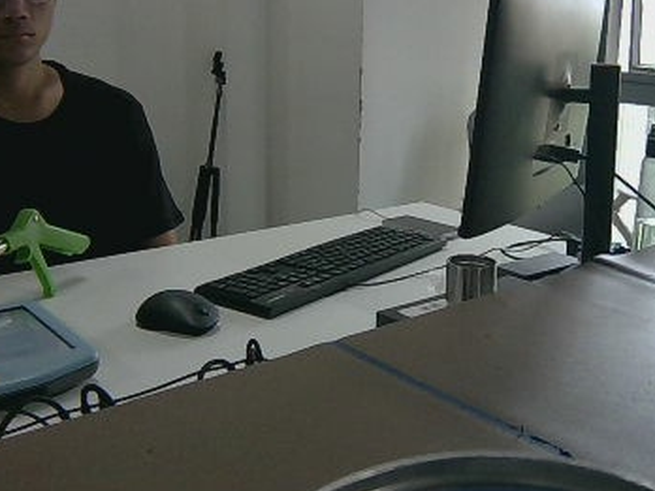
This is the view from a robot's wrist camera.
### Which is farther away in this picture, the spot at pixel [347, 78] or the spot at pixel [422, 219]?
The spot at pixel [347, 78], by depth.

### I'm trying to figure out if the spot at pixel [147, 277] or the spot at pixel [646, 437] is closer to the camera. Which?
the spot at pixel [646, 437]

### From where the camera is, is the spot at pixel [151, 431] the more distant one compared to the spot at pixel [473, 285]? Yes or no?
no

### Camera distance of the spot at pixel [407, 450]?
It's roughly 61.1 cm from the lens.

